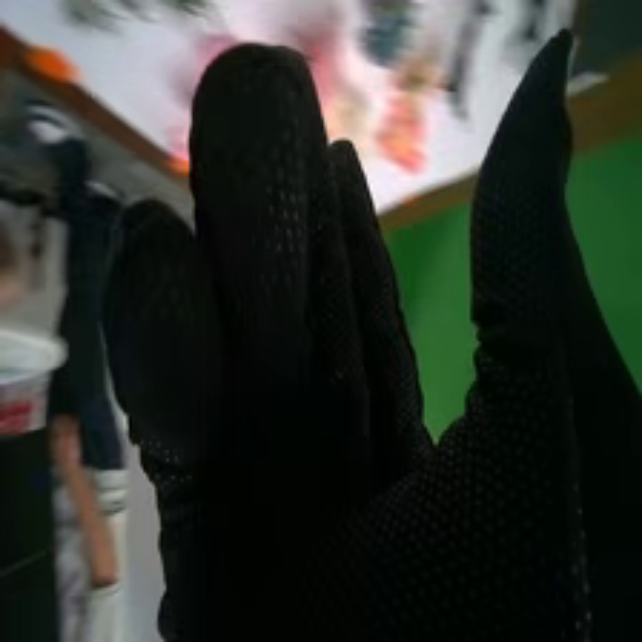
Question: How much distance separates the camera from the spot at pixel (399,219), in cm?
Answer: Roughly 44.8 cm.

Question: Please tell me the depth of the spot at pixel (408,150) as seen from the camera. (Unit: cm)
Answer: Roughly 32.8 cm.

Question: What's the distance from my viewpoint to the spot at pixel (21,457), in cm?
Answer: Roughly 69.5 cm.

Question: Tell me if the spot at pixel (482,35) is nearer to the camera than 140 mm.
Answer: No.

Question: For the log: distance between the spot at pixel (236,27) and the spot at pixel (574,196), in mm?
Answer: Roughly 446 mm.

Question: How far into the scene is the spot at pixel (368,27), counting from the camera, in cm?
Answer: Roughly 21.3 cm.

